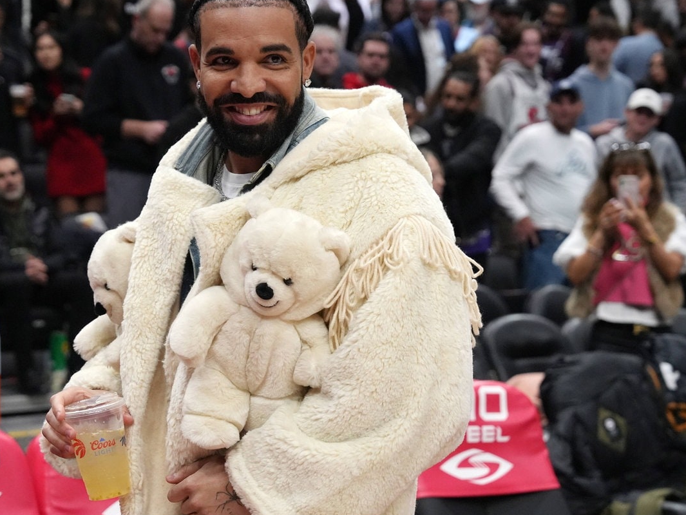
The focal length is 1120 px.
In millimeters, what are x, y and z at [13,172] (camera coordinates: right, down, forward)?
(-2024, -523, 6794)

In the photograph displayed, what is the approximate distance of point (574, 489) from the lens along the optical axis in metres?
4.49

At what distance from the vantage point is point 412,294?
1.87 meters

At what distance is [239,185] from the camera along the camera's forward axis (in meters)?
2.15

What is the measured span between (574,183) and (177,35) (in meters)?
3.74

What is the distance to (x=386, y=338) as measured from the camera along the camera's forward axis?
185 cm

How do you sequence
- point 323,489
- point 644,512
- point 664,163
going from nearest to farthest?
point 323,489, point 644,512, point 664,163

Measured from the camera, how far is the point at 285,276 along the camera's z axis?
1.83m

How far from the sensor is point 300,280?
184 cm

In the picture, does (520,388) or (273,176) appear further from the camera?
(520,388)

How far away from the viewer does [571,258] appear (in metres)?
5.49

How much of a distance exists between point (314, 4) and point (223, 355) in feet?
28.2

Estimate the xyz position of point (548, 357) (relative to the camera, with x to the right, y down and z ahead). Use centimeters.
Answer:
(100, 49, 550)

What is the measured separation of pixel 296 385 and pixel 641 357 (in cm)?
344

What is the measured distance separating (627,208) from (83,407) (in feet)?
12.2

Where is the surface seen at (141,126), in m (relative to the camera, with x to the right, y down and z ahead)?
(-1.24, -0.81, 6.82)

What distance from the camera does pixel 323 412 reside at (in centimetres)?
185

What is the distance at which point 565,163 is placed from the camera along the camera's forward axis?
7.55 metres

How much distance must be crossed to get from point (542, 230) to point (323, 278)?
574 cm

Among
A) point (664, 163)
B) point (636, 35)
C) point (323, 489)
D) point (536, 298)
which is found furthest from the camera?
point (636, 35)

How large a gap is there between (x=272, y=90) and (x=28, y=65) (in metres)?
6.37

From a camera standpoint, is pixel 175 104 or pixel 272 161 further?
pixel 175 104

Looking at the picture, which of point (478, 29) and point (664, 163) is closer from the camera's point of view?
point (664, 163)
